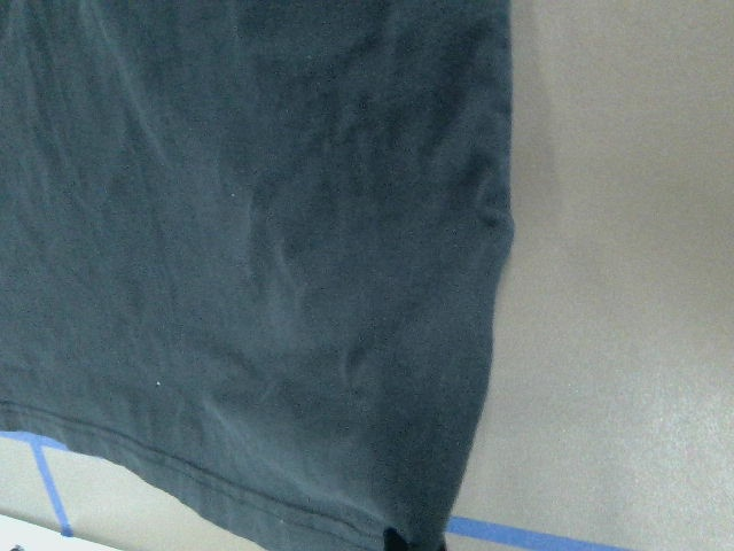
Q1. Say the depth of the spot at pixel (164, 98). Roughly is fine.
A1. approx. 21cm

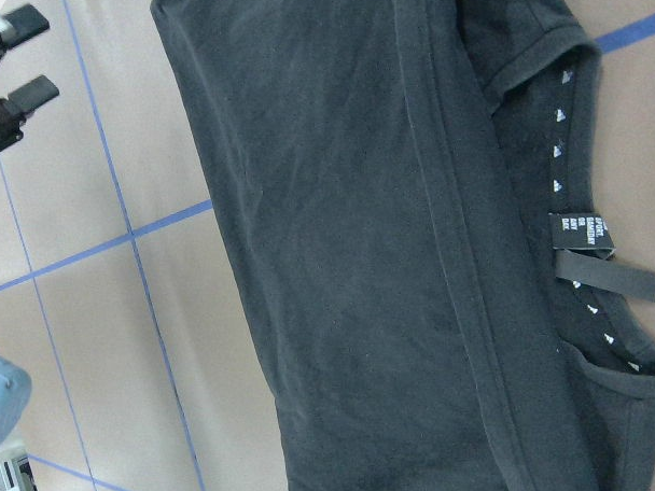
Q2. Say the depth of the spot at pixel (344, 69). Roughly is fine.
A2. approx. 38cm

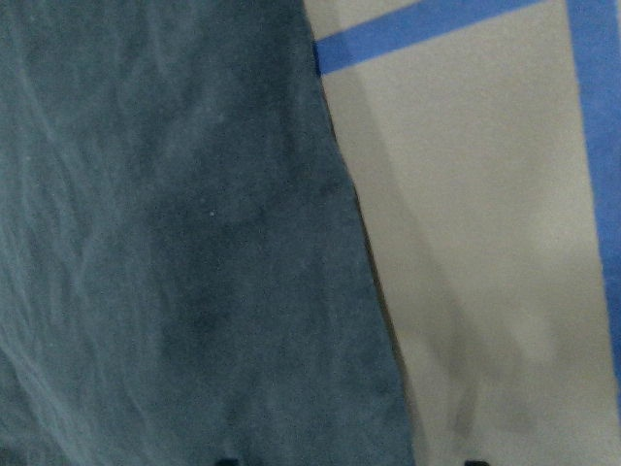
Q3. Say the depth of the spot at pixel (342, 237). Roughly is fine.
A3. approx. 15cm

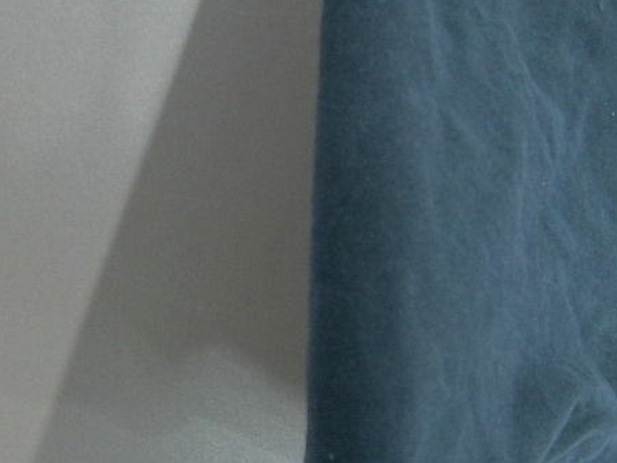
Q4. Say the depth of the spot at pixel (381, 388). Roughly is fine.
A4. approx. 18cm

